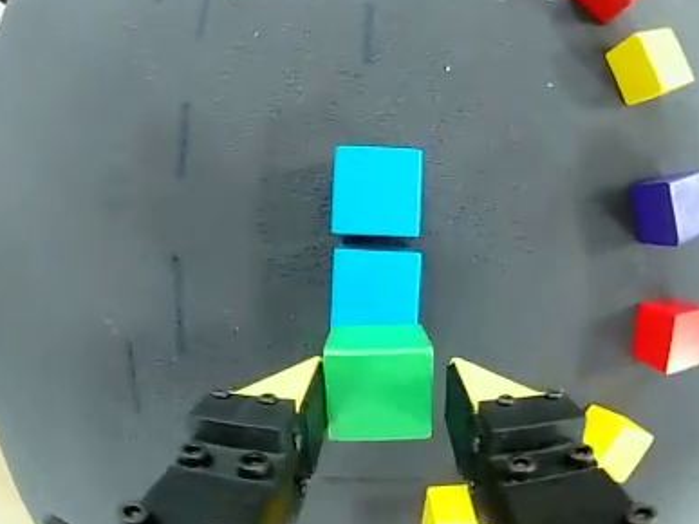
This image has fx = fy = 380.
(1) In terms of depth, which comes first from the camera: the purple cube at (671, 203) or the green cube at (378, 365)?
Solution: Pretty sure it's the green cube.
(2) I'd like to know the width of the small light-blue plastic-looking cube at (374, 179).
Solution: I'd say 0.030 m.
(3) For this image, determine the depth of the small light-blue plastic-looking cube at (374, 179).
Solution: Looks like 0.127 m.
